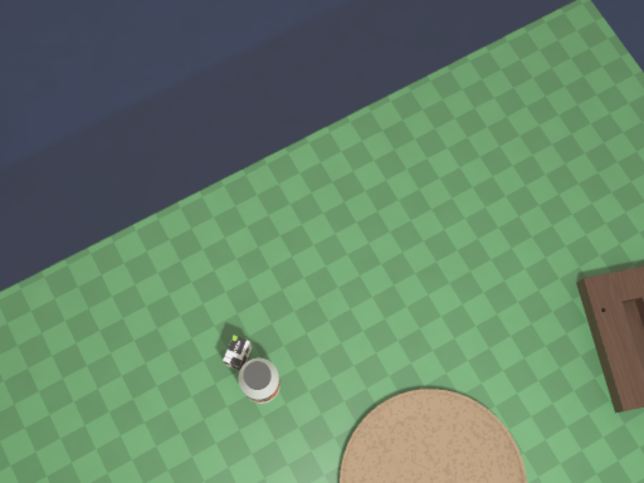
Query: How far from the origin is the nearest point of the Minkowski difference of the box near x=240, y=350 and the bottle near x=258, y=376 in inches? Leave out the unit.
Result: 0.2
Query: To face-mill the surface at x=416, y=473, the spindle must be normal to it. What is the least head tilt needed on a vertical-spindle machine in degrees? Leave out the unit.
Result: 0
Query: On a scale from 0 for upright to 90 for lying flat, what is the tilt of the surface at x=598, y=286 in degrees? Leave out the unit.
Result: 90
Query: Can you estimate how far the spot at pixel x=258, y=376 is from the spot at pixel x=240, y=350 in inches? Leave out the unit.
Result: 2.6
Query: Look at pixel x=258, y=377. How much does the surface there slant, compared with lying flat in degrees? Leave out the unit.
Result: 0
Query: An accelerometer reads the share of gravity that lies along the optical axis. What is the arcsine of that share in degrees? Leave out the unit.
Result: 74
